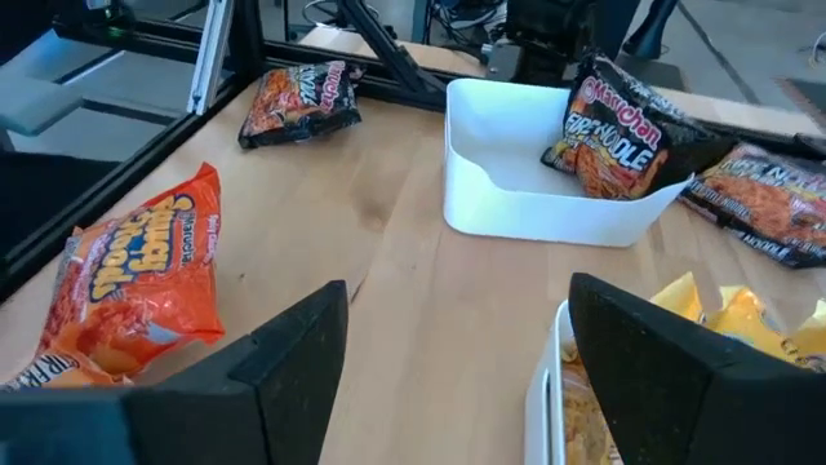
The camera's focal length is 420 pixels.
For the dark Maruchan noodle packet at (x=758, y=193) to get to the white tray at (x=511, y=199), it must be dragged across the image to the left.
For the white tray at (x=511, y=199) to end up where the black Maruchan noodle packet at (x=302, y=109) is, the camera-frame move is 7.5 in left, 3.9 in up and 3.6 in forward.
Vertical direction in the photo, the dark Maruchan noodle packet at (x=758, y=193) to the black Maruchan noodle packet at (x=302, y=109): up.
